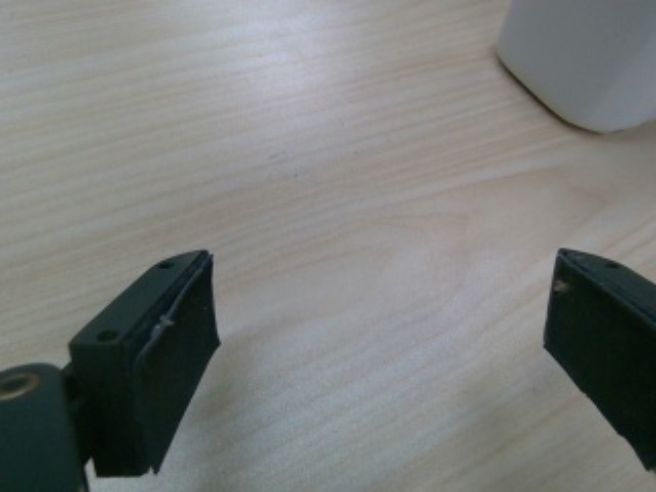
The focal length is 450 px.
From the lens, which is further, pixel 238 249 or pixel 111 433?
pixel 238 249

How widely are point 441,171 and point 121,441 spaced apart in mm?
129

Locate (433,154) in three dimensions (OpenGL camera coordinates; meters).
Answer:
(0.038, 0.033, -0.161)

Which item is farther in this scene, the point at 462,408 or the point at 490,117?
the point at 490,117

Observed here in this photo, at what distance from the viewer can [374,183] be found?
0.503ft

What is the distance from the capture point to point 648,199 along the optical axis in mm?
156

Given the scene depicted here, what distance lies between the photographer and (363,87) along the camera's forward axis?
0.586 feet

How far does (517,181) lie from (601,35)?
5.3 centimetres

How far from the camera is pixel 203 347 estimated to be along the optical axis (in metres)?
0.090

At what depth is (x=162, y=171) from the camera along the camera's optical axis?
0.152 meters

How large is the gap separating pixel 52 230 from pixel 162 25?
0.106 meters

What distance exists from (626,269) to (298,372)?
8.0 cm

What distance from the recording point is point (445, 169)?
0.158m

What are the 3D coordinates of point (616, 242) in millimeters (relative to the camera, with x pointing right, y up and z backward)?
(96, 1, -146)

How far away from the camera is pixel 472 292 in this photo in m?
0.134

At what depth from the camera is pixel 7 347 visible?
120 millimetres

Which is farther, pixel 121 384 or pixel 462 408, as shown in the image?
pixel 462 408
